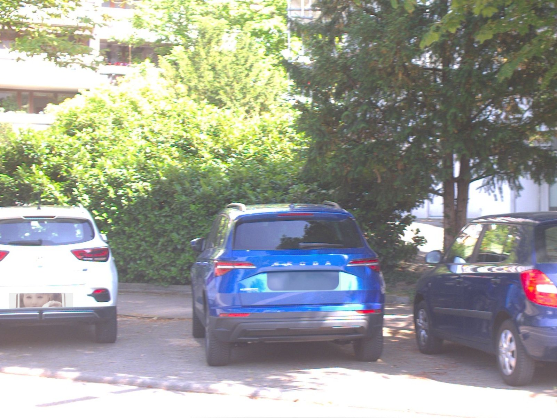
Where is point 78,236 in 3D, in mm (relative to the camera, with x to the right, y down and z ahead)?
(-2293, 310, 13679)

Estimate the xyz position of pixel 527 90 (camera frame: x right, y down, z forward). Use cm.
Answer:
(330, -156, 1576)

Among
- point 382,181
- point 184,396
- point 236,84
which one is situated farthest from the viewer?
point 236,84

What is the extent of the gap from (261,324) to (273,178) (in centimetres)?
910

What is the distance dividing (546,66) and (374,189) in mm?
4238

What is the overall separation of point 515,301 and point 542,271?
15.2 inches

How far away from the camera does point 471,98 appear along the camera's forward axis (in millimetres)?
15566

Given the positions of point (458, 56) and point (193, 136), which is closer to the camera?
point (458, 56)

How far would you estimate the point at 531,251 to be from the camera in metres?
10.2

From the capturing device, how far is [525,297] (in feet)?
33.1

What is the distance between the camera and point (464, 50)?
15.9 m

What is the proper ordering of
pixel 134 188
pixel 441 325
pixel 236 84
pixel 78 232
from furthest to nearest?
pixel 236 84 → pixel 134 188 → pixel 78 232 → pixel 441 325

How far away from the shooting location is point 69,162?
884 inches

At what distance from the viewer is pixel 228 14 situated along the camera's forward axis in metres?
53.2

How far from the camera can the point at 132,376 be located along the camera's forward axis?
11123mm

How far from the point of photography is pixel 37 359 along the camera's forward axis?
12.6 meters

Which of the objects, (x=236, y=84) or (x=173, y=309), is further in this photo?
(x=236, y=84)

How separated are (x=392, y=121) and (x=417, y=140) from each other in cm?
116

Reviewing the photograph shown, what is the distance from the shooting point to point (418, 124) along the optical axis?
1642 cm

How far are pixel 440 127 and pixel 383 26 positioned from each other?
6.02ft

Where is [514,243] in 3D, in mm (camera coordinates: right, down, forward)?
(2098, 304, 10609)

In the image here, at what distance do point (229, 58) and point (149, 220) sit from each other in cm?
2456

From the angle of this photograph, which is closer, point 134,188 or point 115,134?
point 134,188
